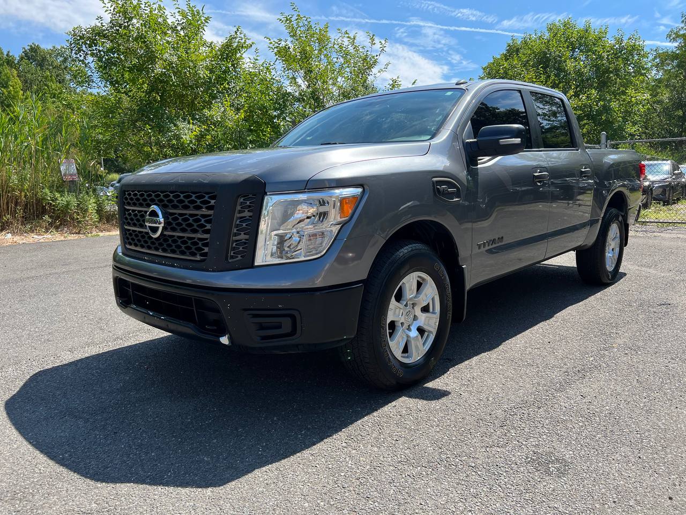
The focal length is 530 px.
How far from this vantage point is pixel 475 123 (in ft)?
12.3

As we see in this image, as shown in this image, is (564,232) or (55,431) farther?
(564,232)

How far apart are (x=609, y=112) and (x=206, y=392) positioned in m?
41.5

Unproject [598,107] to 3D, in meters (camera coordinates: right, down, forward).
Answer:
(17.72, -10.37, 36.38)

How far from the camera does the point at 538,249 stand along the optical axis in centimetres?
428

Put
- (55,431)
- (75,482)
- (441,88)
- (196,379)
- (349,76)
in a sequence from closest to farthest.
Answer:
(75,482)
(55,431)
(196,379)
(441,88)
(349,76)

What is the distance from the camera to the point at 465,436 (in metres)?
2.57

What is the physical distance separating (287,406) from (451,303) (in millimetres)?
1196

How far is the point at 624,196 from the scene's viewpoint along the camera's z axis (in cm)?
575

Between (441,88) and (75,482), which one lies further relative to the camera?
(441,88)

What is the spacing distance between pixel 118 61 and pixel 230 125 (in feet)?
9.26

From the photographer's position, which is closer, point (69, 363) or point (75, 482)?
point (75, 482)

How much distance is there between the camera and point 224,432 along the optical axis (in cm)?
264

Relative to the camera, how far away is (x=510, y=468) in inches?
90.7

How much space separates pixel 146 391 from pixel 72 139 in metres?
9.56

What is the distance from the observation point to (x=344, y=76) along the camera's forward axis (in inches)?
626

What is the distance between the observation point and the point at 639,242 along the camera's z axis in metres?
9.27

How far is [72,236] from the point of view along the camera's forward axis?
10.2 metres

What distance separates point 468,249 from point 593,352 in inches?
47.4

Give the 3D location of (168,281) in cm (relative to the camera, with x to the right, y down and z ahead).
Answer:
(-93, 13, 279)

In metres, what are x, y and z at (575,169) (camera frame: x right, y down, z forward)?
(2.07, -0.78, 4.67)

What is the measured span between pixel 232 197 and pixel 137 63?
10951 mm

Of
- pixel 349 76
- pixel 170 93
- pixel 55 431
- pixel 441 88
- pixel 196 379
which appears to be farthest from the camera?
pixel 349 76
